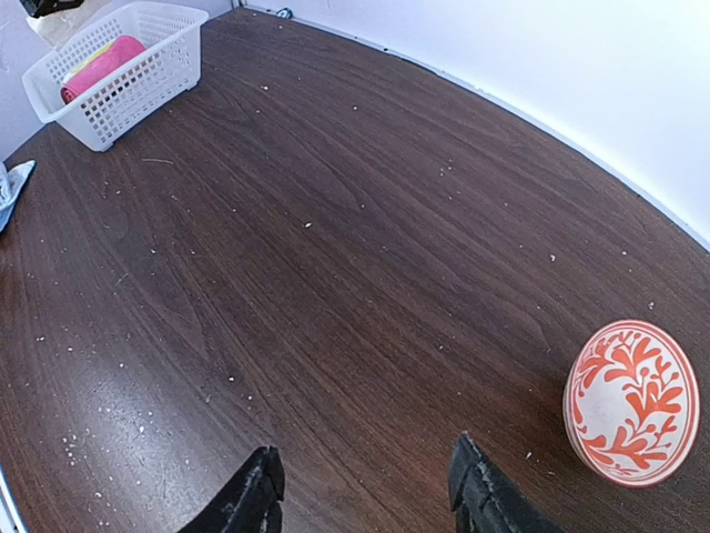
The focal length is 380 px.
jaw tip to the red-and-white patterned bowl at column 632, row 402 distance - 249 mm
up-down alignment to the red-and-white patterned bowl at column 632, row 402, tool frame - down: 99 mm
